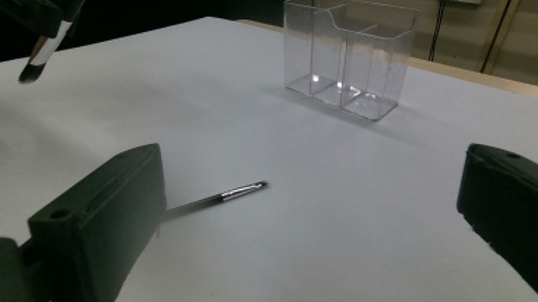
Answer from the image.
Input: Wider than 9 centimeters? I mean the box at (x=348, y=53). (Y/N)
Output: Y
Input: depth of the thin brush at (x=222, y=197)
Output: 22.0 centimeters
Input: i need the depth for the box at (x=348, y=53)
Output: 29.1 centimeters
